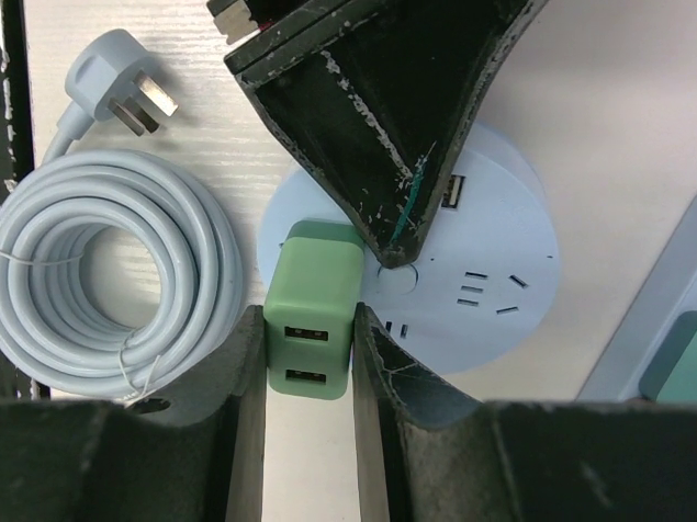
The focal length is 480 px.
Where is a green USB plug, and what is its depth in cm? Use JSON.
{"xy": [313, 294], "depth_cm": 13.2}
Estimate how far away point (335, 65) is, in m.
0.118
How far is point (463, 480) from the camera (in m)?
0.041
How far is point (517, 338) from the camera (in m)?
0.169
